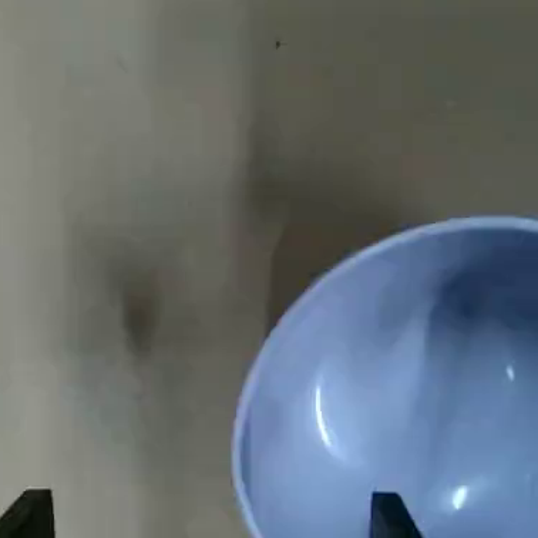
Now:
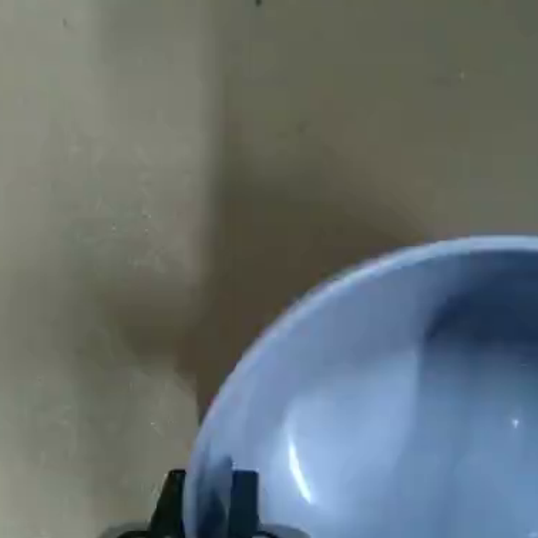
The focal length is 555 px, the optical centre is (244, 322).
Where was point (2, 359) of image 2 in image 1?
[56, 344]
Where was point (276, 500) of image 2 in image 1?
[292, 464]
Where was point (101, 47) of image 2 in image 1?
[147, 81]
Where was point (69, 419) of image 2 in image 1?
[112, 396]
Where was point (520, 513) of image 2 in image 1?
[502, 477]
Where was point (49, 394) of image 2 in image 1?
[95, 375]
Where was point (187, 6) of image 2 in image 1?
[218, 47]
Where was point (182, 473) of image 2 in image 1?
on the gripper
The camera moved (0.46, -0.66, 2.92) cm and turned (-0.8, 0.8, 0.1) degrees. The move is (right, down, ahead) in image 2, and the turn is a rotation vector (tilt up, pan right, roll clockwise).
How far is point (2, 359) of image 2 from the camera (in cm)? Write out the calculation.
Match in image 1: (56, 344)
Lens distortion: small
With the camera's turn undone = (56, 344) rotated by (0.8, -0.8, -0.1) degrees = (47, 337)
Parallax in x = 47 - 2 = 45 px
Pixels from centre = 47 - 244 = -197 px
Depth = (focal length · move right - pixels from centre · move ahead) / parallax = (555 · 0.46 - (-197) · 2.92) / 45 = (255.3 - (-575.24)) / 45 = 830.54 / 45 = 18.5 cm
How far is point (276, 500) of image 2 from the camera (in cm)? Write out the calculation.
Match in image 1: (292, 464)
Lens distortion: small
With the camera's turn undone = (292, 464) rotated by (0.8, -0.8, -0.1) degrees = (284, 456)
Parallax in y = 456 - 500 = -44 px
Pixels from centre = 456 - 322 = 134 px
Depth = (focal length · move down - pixels from centre · move ahead) / parallax = (555 · (-0.66) - 134 · 2.92) / (-44) = (-366.3 - 391.28) / (-44) = -757.58 / (-44) = 17.2 cm
